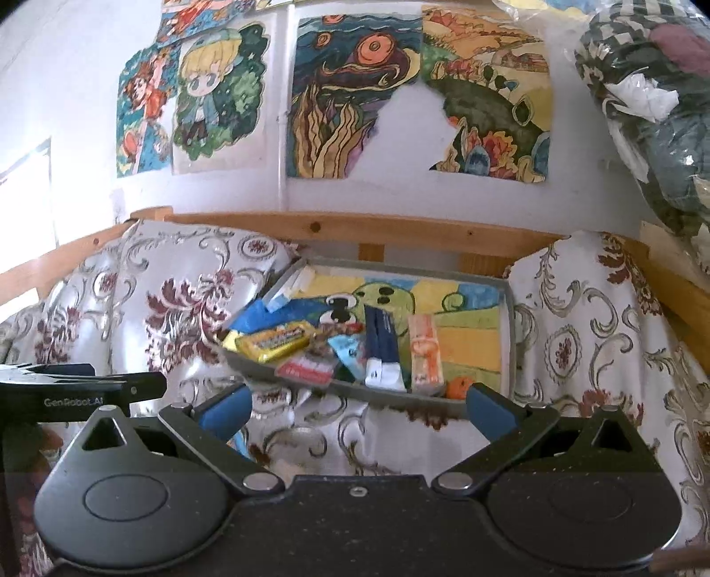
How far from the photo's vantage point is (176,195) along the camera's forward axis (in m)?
0.695

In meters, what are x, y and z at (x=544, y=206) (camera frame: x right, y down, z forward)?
(0.365, -0.197, 0.561)

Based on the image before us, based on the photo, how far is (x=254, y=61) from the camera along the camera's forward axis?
1.779 feet

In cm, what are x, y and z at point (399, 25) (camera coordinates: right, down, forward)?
(7.8, -54.8, 47.2)

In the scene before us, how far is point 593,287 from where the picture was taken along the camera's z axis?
35.1 cm

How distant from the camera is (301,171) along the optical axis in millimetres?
628

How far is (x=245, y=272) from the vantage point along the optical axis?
498mm

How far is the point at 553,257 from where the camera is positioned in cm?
44.0

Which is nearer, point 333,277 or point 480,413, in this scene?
point 480,413

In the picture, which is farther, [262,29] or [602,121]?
[262,29]

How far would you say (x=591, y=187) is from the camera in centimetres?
52.0

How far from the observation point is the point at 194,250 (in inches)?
19.44

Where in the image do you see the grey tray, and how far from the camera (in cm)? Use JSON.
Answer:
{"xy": [509, 337], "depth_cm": 39.1}

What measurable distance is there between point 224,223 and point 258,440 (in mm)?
467

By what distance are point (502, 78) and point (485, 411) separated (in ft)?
2.086

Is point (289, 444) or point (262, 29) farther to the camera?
point (262, 29)

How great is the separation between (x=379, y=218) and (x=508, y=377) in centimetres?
35.8

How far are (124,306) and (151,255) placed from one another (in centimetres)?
11.5
